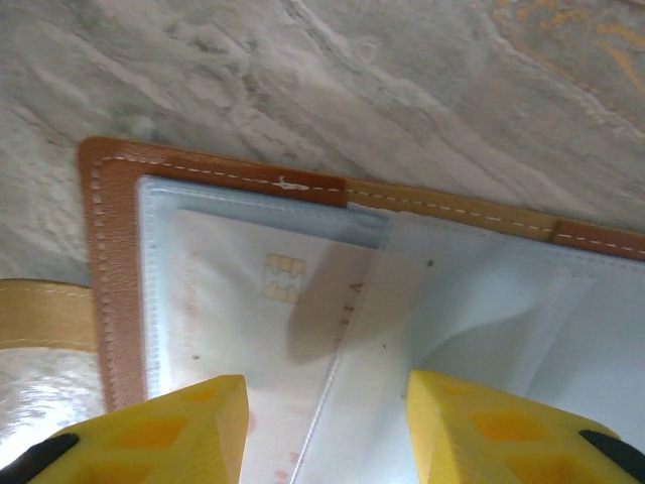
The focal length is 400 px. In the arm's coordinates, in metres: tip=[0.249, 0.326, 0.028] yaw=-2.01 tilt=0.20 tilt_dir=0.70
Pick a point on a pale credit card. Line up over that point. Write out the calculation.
Pale credit card: pixel (243, 303)
Going straight down, the gripper lands at: (335, 361)
Gap right in the image ≈ -0.024 m
Gap up in the image ≈ 0.016 m
Image right, in the arm's axes = (cos(yaw), sin(yaw)) = (cos(-2.01), sin(-2.01)) = (-0.425, -0.905)
Image up, in the arm's axes = (-sin(yaw), cos(yaw)) = (0.905, -0.425)
Move = gap right * image right + gap up * image up = -0.024 * (-0.425, -0.905) + 0.016 * (0.905, -0.425) = (0.025, 0.015) m
Target = tip + move = (0.249, 0.326) + (0.025, 0.015) = (0.274, 0.341) m
Distance to move = sqrt(0.025^2 + 0.015^2) = 0.029 m
Lined up before moving (within 0.02 m)? 0.029 >= 0.02, so no
